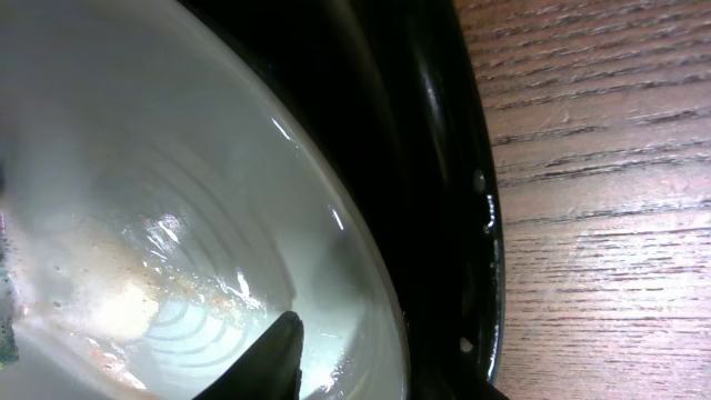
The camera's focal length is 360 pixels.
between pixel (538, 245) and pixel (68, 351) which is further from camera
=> Pixel (68, 351)
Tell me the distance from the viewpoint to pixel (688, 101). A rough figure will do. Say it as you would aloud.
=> Six centimetres
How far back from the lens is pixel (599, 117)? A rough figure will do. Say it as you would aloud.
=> Seven centimetres
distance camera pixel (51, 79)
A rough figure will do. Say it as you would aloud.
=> Nine centimetres
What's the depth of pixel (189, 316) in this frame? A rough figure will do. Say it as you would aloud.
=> Twelve centimetres
